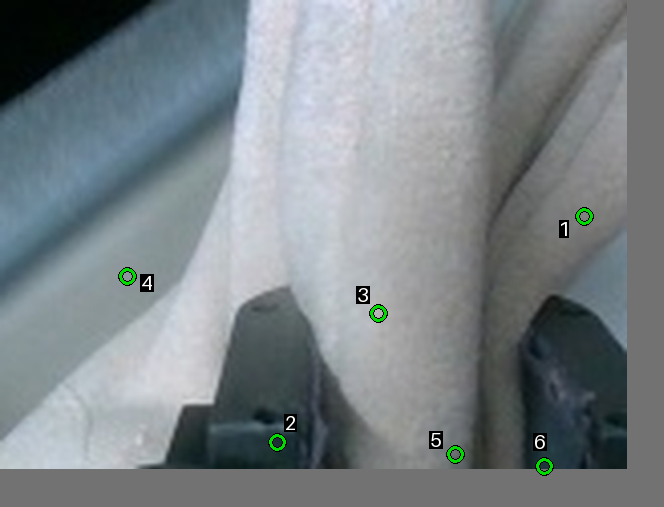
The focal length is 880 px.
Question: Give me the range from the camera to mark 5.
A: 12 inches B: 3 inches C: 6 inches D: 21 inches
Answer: B

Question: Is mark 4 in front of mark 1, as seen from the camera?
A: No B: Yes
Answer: A

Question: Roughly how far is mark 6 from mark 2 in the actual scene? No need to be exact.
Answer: 1 inch

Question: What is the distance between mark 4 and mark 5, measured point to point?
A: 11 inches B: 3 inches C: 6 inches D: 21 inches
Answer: C

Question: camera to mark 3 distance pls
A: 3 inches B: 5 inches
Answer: A

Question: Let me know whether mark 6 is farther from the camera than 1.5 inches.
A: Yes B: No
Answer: A

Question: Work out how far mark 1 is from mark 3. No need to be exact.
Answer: 1 inch

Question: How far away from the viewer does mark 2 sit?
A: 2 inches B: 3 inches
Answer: B

